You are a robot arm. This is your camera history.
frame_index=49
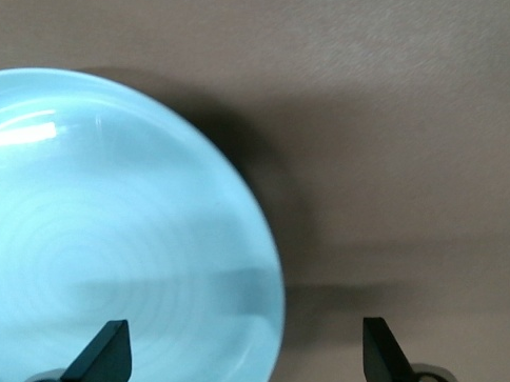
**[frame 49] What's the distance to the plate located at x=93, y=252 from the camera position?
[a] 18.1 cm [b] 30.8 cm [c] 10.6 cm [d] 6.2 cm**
a

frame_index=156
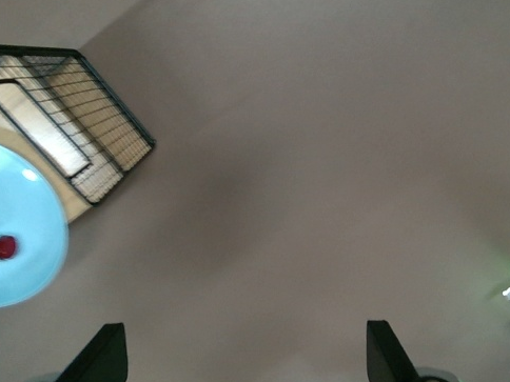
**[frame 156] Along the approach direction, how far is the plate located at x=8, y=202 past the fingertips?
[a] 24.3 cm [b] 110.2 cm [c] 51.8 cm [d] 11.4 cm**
a

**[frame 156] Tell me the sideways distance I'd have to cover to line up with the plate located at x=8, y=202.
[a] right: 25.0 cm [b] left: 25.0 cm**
b

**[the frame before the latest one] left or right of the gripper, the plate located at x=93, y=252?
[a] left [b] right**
a

